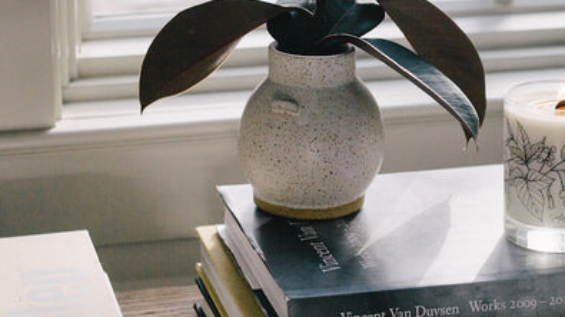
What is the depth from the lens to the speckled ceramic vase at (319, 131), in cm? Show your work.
Opposite edges: (311, 55), (311, 219)
Real span across the view: about 12.5 cm
Apparent span = 219 - 55 = 164 px
Focal length: about 1380 px
Distance from the camera = focal length * real span / apparent span = 1380 * 12.5 / 164 = 105.2 cm
